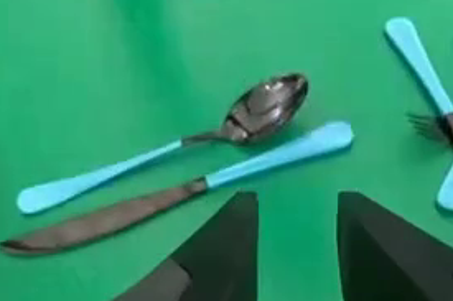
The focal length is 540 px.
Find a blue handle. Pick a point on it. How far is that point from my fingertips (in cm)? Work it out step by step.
Where the fingertips would meet: at (299, 207), depth ≈ 10.9 cm
Blue handle: at (328, 138), depth ≈ 35.1 cm
Ahead = object depth − fingertip depth = 35.1 − 10.9 = 24.2 cm
Right of the fingertips ≈ 4.2 cm
Down from the fingertips ≈ -0.4 cm
Total distance = √(ahead² + right² + down²) = √(24.2² + 4.2² + (-0.4)²) = 24.6 cm
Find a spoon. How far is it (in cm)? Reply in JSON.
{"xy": [266, 107], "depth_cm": 35.0}
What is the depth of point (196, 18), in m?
0.44
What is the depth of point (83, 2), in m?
0.46
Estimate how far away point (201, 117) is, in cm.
37.3
